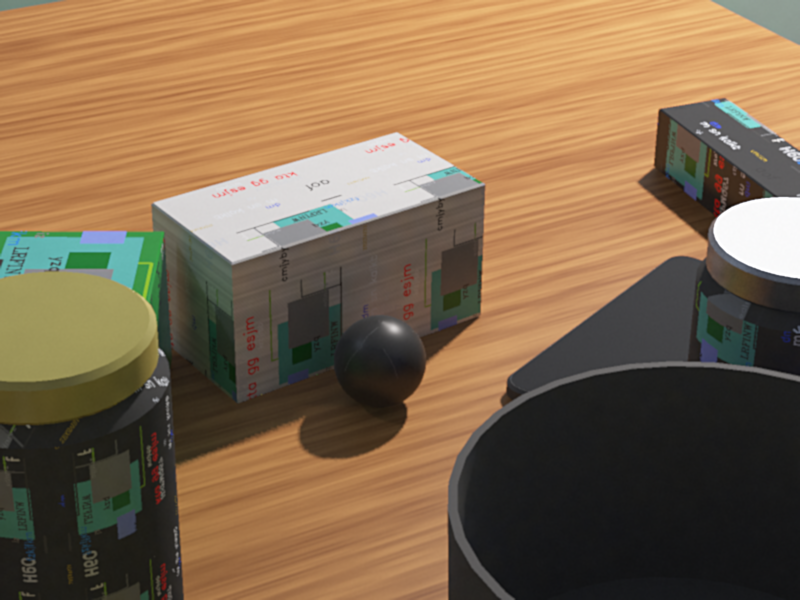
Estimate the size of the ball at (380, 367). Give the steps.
Real size ~ 3.9 cm
Edges: (380, 315), (380, 407)
Size in pixels = 407 - 315 = 92 px
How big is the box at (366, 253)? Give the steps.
Real size ~ 14.8 cm
Edges: (169, 310), (483, 220)
Size in pixels = sqrt((483 - 169)**2 + (310 - 220)**2) = 327 px
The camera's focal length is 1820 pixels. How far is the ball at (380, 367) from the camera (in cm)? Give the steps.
Depth = focal length * real size / size in pixels = 1820 * 3.9 / 92 = 77.2 cm
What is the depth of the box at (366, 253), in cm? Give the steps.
Depth = focal length * real size / size in pixels = 1820 * 14.8 / 327 = 82.4 cm
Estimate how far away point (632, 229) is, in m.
0.935
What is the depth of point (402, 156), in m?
0.845
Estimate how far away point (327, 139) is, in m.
1.029
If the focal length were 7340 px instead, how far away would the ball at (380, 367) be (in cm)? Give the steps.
Depth = focal length * real size / size in pixels = 7340 * 3.9 / 92 = 311.2 cm
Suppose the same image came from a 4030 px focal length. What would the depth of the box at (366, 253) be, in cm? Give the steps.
Depth = focal length * real size / size in pixels = 4030 * 14.8 / 327 = 182.4 cm
